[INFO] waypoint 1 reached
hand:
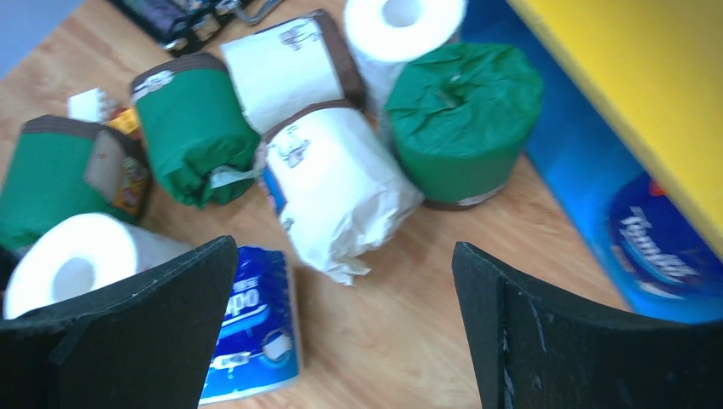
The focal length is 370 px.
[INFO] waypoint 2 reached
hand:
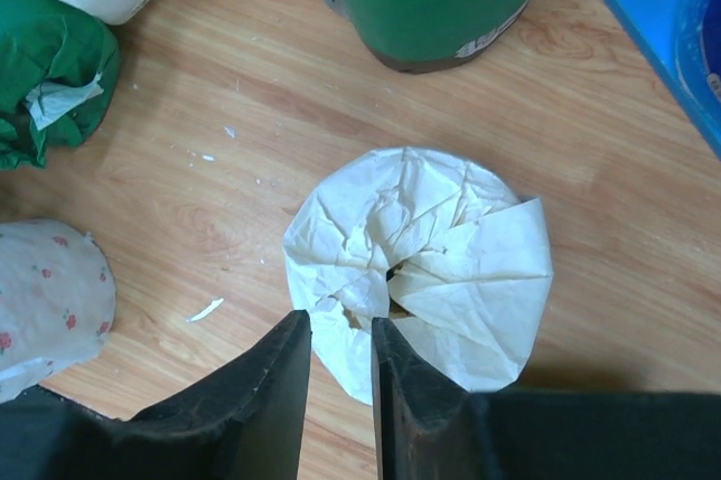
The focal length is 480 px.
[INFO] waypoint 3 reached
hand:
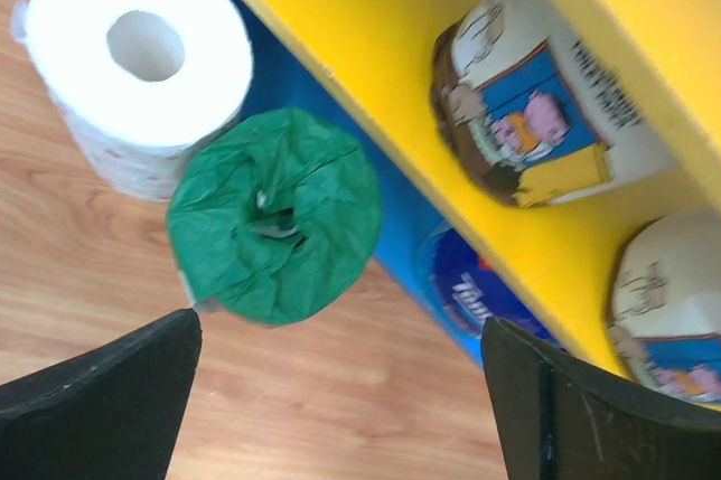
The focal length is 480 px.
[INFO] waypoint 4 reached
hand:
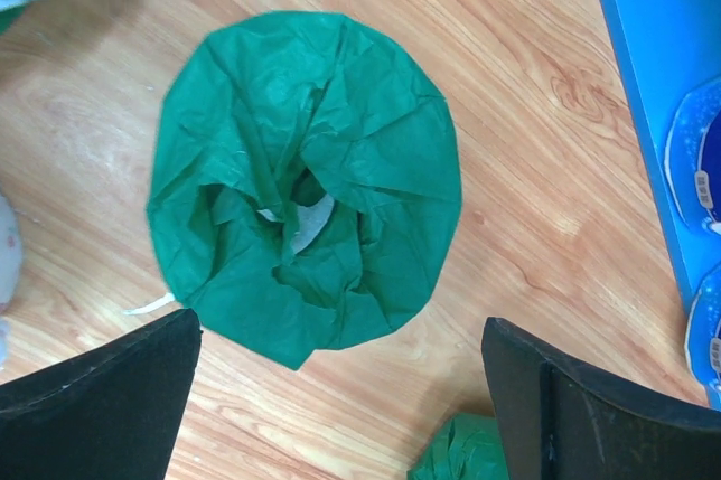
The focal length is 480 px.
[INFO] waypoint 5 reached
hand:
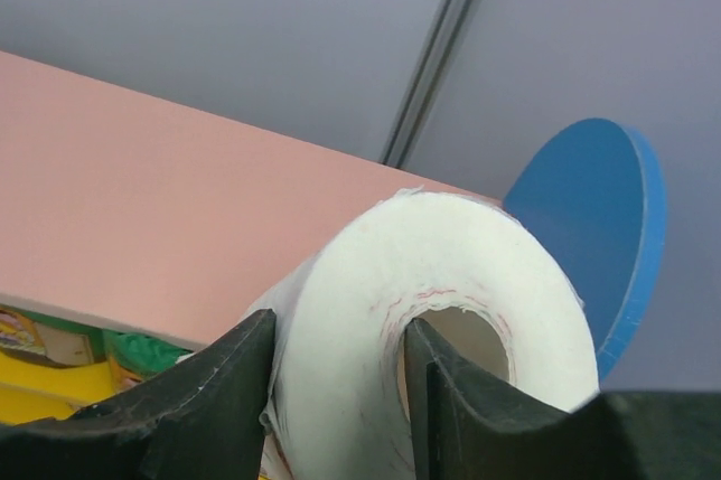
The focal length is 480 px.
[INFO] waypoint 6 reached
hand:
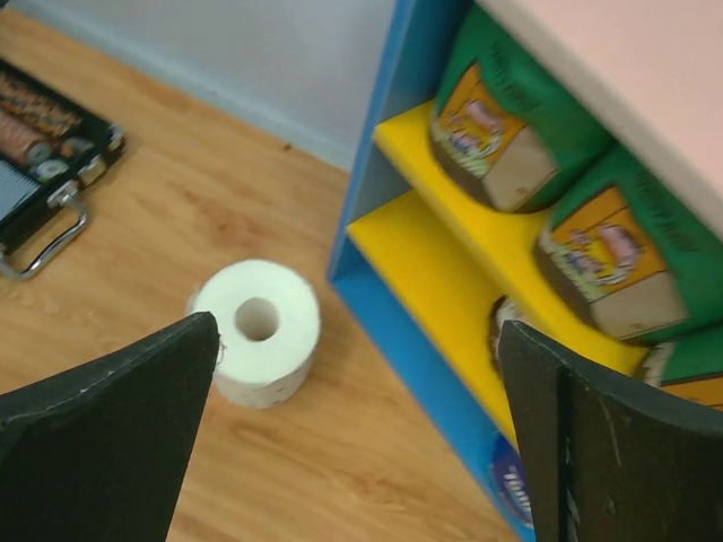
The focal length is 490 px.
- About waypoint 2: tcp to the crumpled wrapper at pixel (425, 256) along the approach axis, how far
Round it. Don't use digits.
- Two inches
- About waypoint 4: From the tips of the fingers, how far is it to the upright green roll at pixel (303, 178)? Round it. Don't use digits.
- Two inches
